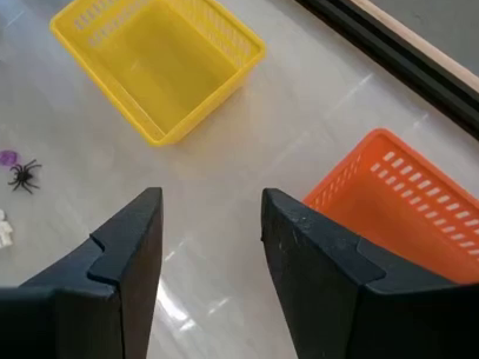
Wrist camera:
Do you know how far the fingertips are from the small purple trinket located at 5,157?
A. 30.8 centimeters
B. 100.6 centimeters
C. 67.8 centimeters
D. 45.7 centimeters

A

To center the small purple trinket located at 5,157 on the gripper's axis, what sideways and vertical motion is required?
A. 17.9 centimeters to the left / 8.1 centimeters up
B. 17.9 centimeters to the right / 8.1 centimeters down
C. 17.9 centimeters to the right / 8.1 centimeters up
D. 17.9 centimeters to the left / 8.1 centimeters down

D

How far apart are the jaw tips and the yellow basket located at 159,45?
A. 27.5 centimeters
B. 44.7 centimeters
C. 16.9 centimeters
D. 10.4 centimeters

A

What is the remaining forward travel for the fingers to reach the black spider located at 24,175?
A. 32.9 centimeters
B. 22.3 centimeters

B

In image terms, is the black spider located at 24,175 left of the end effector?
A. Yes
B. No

A

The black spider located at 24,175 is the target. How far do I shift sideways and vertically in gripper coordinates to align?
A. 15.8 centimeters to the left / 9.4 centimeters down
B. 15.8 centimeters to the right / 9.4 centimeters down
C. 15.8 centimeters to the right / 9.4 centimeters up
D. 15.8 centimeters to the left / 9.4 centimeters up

A

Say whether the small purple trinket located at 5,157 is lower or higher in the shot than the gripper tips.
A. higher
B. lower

A

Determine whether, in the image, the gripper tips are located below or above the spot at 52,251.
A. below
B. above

B

